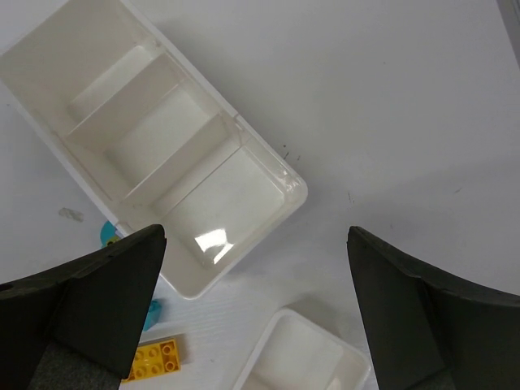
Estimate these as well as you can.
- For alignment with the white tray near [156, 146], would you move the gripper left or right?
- left
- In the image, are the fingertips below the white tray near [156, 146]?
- yes
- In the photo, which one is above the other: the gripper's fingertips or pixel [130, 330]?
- the gripper's fingertips
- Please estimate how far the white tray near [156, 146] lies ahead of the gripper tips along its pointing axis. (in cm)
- 19.8 cm
